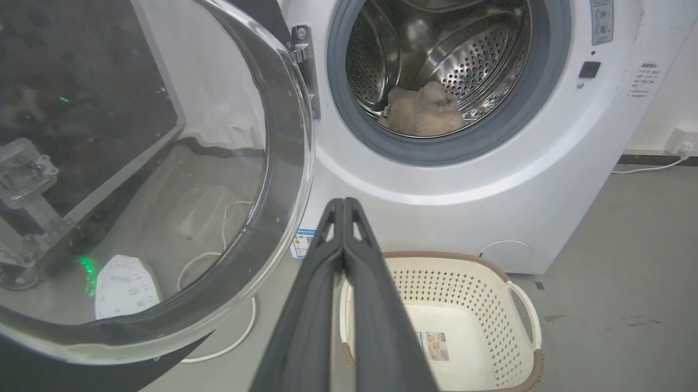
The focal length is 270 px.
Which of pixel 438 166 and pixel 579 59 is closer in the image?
pixel 579 59

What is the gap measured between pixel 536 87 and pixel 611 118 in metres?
0.121

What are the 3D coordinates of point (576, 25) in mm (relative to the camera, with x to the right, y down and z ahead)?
(298, -217, 330)

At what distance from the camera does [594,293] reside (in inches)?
23.36

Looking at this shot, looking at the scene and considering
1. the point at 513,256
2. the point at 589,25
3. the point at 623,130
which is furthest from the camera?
the point at 513,256

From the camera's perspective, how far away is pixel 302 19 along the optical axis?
1.223 ft

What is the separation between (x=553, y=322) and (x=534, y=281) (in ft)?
0.331

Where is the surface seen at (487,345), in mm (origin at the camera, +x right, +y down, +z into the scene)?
(269, 303, 506)

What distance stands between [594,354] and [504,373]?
0.764 ft

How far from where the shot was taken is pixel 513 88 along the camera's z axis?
0.432m

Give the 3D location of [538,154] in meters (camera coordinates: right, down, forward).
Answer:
(0.323, -0.060, 0.444)

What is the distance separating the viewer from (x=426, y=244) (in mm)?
588

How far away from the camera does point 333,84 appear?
1.379 ft

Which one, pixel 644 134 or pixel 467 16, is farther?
pixel 644 134

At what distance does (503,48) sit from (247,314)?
830 mm

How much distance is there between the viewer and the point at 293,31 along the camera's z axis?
0.379m

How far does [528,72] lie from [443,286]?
42.8 centimetres

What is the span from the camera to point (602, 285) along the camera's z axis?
60.6cm

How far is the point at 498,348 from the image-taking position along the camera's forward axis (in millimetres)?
474

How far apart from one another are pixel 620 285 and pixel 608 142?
440mm

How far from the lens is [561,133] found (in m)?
0.417

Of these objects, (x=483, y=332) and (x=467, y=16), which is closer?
(x=483, y=332)

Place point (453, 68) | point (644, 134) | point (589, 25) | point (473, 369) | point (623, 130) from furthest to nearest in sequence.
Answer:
point (644, 134), point (453, 68), point (473, 369), point (623, 130), point (589, 25)
